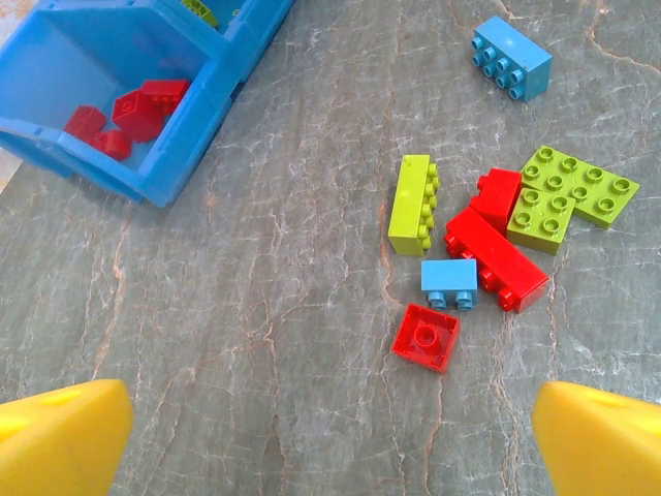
Q: To approach the red square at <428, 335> from the side facing the green brick at <602, 193>, do I come in from the right or left, in the camera view?
(a) left (b) right
A: b
Q: Excluding the object nearer the left edge of the view, which one remains, the green brick at <602, 193> or the red square?
(a) the red square (b) the green brick
A: b
